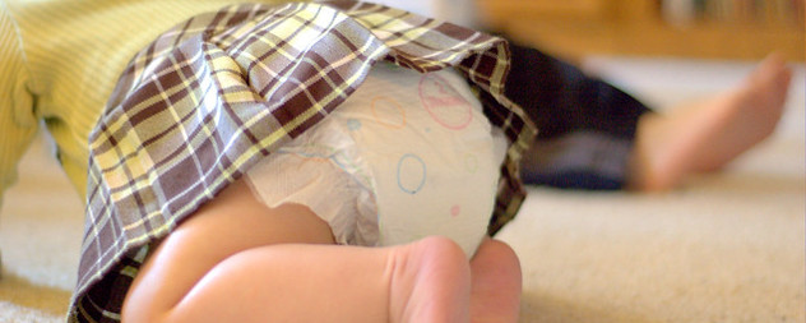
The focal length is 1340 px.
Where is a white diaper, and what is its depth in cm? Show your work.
Position in the image: (394, 164)
Opposite edges: (249, 179), (504, 148)
Span in the image = √((504 − 249)² + (179 − 148)²) = 257 px
Physical span ≈ 19.0 cm
Depth = focal length × physical span / span in the image = 1340 × 19.0 / 257 = 99.1 cm
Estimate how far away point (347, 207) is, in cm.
98.8
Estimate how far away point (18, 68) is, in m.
1.104
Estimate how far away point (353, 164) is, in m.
0.968
